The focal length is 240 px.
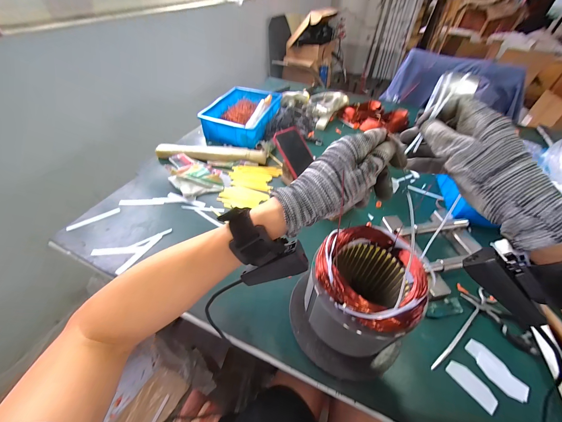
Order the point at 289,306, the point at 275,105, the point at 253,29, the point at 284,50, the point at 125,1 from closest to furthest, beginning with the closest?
the point at 289,306 < the point at 275,105 < the point at 125,1 < the point at 253,29 < the point at 284,50

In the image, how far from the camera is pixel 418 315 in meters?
0.290

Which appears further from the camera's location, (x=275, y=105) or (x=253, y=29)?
(x=253, y=29)

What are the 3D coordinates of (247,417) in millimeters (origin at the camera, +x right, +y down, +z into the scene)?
(-66, 406, 467)

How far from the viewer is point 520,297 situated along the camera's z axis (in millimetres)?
211

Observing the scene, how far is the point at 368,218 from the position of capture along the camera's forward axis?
1.978ft

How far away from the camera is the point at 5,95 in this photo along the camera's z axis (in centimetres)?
70.2

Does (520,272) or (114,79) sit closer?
(520,272)

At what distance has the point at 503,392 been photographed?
362 mm

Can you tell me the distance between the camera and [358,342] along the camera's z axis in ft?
1.174

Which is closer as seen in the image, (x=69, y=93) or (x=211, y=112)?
(x=211, y=112)

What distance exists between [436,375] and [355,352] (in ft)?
0.497

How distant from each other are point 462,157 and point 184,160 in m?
0.644

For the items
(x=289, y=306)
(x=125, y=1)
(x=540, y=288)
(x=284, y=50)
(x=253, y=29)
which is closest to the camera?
(x=540, y=288)

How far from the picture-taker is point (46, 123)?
2.839ft

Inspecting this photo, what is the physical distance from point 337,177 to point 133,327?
233 millimetres

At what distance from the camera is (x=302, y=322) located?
16.24 inches

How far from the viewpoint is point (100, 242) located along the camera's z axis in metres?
0.509

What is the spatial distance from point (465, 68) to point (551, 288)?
1.100 meters

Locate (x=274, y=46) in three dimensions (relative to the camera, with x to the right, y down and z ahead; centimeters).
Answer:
(-4.5, -118.7, 172.0)

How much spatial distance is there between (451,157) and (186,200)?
567 mm

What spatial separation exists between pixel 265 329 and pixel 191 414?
11.29 inches

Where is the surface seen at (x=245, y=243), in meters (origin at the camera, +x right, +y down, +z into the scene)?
(-0.031, 0.028, 0.209)
